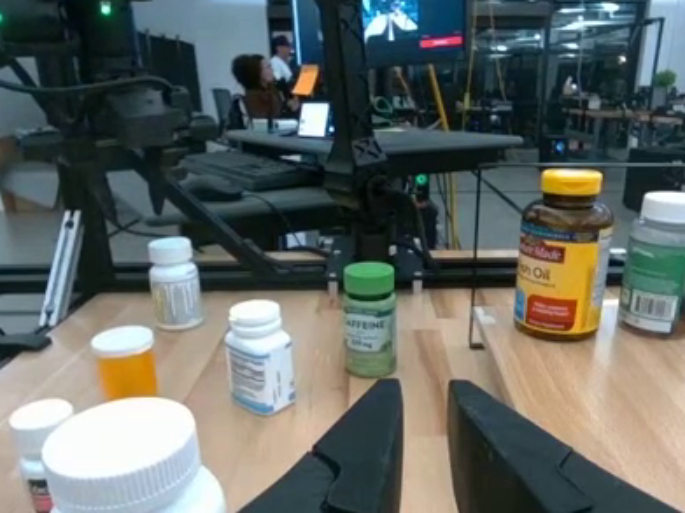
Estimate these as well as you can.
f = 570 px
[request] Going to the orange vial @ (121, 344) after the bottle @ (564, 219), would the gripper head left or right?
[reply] Left.
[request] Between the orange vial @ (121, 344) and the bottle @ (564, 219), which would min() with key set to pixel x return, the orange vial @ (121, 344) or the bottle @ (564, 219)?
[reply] The orange vial.
